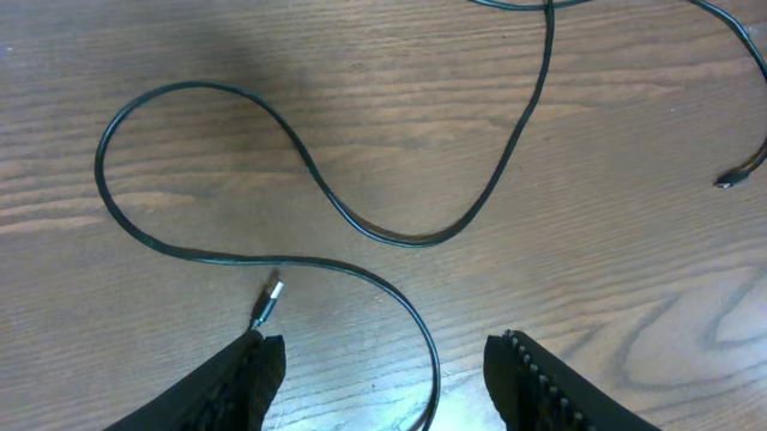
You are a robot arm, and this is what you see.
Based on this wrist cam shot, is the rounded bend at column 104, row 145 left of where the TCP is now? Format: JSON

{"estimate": true}

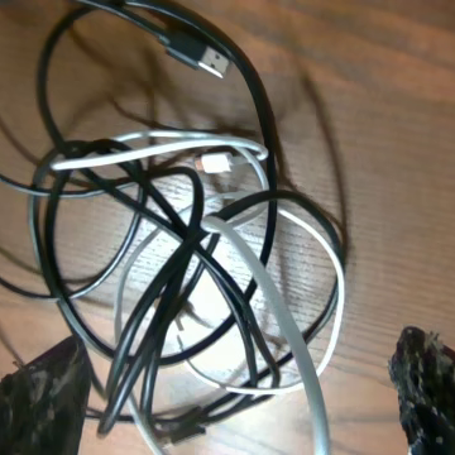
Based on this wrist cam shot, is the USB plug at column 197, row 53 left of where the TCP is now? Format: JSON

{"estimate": true}

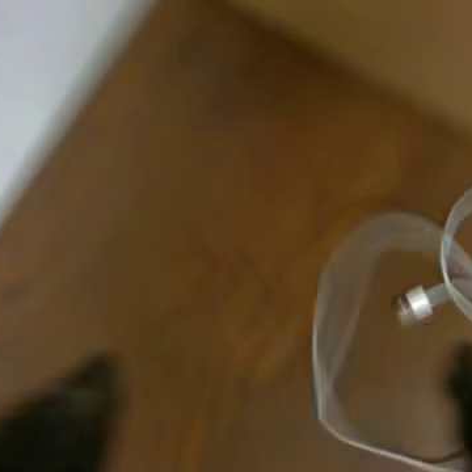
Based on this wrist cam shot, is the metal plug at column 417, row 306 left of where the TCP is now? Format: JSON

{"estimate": false}

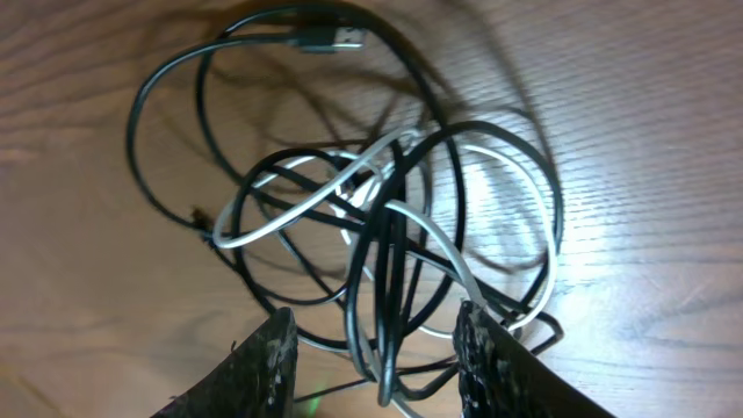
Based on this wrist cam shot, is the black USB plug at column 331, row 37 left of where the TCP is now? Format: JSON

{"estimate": true}

